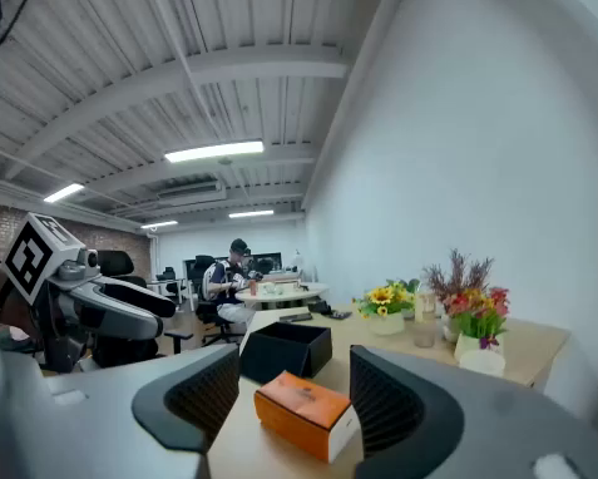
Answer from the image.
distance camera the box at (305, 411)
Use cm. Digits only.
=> 21.3
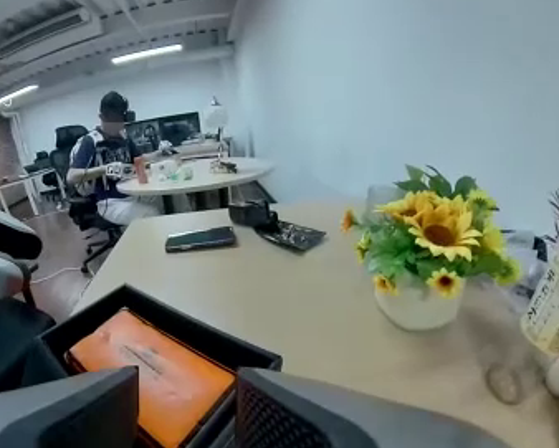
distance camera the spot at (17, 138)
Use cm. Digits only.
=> 322.6
